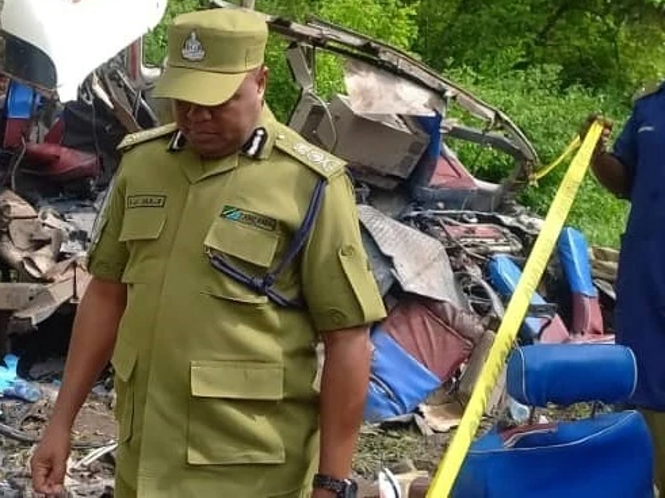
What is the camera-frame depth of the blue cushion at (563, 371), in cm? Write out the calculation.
Opposite edges: (505, 375), (637, 372)
Actual size across the line of sight ≈ 32.0 cm
Size in the image = √((637 - 505)² + (375 - 372)²) = 132 px
Focal length ≈ 1140 px
Distance from the camera = focal length · actual size / size in the image = 1140 · 32.0 / 132 = 276.4 cm
